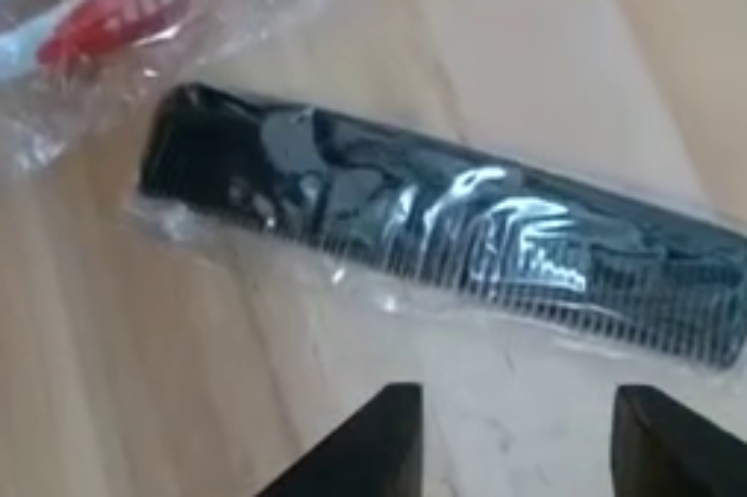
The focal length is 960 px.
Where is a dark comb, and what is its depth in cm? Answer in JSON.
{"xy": [419, 210], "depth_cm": 19.5}
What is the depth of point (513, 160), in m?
0.201
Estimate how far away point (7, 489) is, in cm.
17.1
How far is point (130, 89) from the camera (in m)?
0.198
